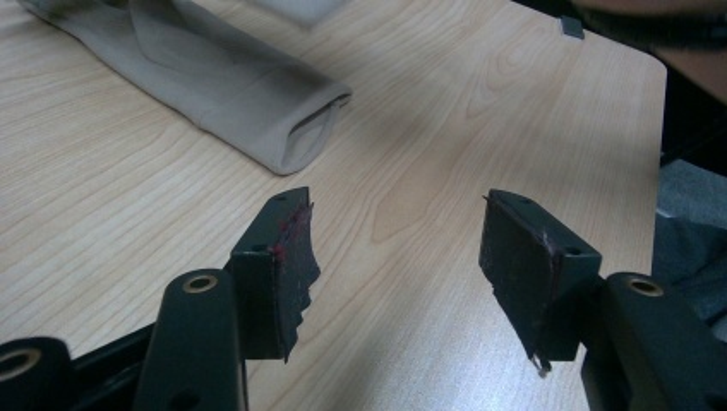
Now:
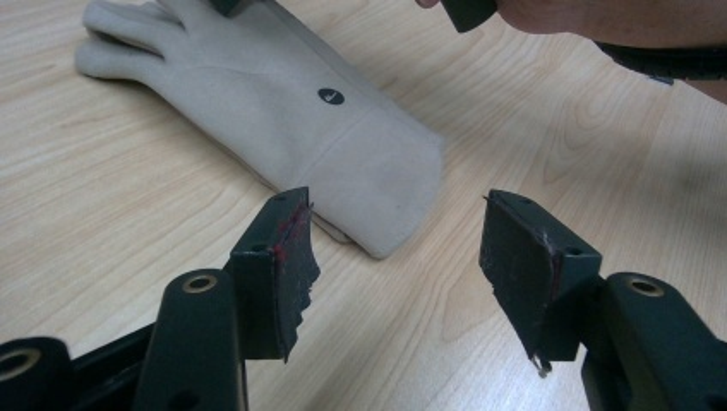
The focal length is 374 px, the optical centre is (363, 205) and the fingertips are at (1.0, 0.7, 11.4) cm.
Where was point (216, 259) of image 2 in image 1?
[158, 187]
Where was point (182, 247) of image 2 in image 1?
[123, 179]
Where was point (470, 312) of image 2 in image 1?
[398, 218]
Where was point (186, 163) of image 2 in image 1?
[124, 111]
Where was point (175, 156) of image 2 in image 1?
[114, 105]
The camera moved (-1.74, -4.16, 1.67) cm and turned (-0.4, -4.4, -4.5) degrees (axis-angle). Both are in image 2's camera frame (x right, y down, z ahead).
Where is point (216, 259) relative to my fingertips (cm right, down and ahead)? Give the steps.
Same point in image 1: (158, 187)
Lens distortion: small
Corrected for the turn = (158, 187) rotated by (0.4, 4.4, 4.5) degrees = (196, 171)
Disparity in y = 171 - 259 = -88 px
Pixels from centre = 171 - 205 = -34 px
Depth = (focal length × move down - pixels from centre × move ahead) / disparity = (374 × (-4.16) - (-34) × 1.67) / (-88) = (-1555.84 - (-56.78)) / (-88) = -1499.06 / (-88) = 17.0 cm
Right of the camera = (x - centre x) × depth / focal length = (216 - 363) × 17.0 / 374 = -6.7 cm
Down from the camera = (y - centre y) × depth / focal length = (259 - 205) × 17.0 / 374 = 2.5 cm
From the fingertips = (right, down, depth) - fingertips = (-6.7, 2.5, 17.0) - (1.0, 0.7, 11.4) = (-7.7, 1.8, 5.6) cm
If I closed now, would that point be between the fingertips? no
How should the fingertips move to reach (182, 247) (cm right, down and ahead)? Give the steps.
Same point in image 1: (123, 179)
Lens distortion: small
Corrected for the turn = (123, 179) rotated by (0.4, 4.4, 4.5) degrees = (164, 161)
Disparity in y = 161 - 247 = -86 px
Pixels from centre = 161 - 205 = -44 px
Depth = (focal length × move down - pixels from centre × move ahead) / disparity = (374 × (-4.16) - (-44) × 1.67) / (-86) = (-1555.84 - (-73.48)) / (-86) = -1482.36 / (-86) = 17.2 cm
Right of the camera = (x - centre x) × depth / focal length = (182 - 363) × 17.2 / 374 = -8.3 cm
Down from the camera = (y - centre y) × depth / focal length = (247 - 205) × 17.2 / 374 = 1.9 cm
From the fingertips = (right, down, depth) - fingertips = (-8.3, 1.9, 17.2) - (1.0, 0.7, 11.4) = (-9.3, 1.2, 5.8) cm
If I closed now, would that point be between the fingertips? no
